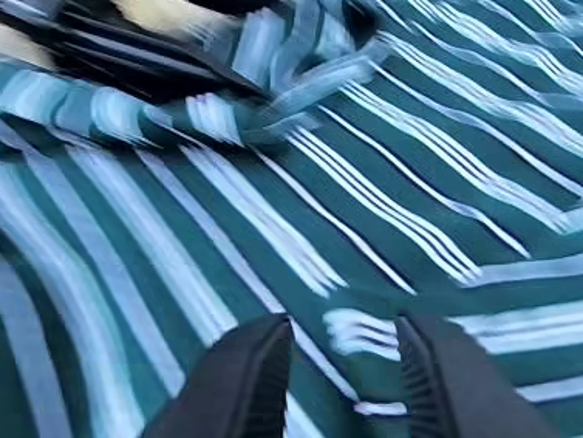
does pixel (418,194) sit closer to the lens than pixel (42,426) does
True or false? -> false
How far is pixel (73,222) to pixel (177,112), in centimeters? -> Looks like 6.6 cm.
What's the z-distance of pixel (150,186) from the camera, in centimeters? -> I'd estimate 21.7 cm.
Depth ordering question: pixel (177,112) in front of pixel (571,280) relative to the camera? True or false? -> false
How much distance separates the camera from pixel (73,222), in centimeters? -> About 21.1 cm.
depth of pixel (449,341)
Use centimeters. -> Depth: 8.0 cm.
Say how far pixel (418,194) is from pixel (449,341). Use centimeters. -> About 11.2 cm apart.
